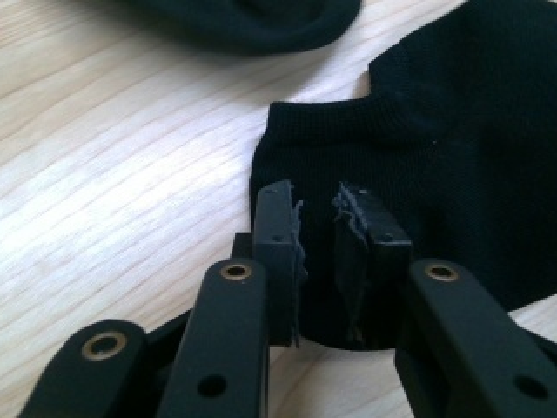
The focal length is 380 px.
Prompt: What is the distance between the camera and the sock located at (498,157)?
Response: approx. 4.1 in

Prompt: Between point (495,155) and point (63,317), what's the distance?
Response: approx. 4.9 in

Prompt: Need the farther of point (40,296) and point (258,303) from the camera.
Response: point (40,296)

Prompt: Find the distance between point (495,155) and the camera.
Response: approx. 4.1 in

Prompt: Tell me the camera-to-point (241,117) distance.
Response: approx. 4.6 in

